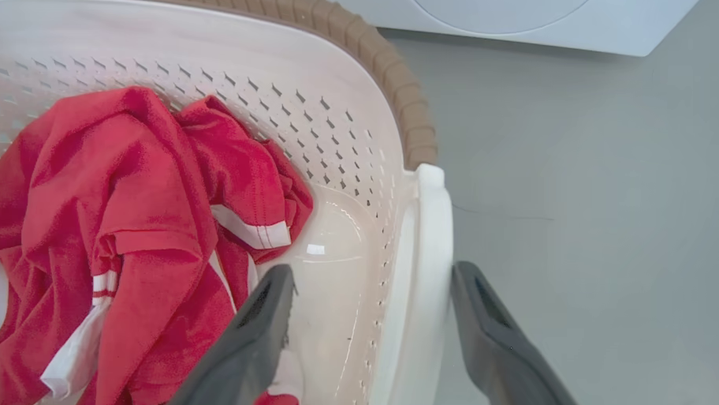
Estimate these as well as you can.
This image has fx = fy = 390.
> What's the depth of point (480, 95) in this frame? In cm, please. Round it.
roughly 26 cm
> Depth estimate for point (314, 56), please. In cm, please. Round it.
roughly 14 cm
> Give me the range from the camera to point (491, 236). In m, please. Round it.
roughly 0.24 m
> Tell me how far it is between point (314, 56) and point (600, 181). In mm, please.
roughly 201 mm
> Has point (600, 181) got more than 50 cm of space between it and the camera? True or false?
false
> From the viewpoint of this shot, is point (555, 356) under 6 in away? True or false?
false
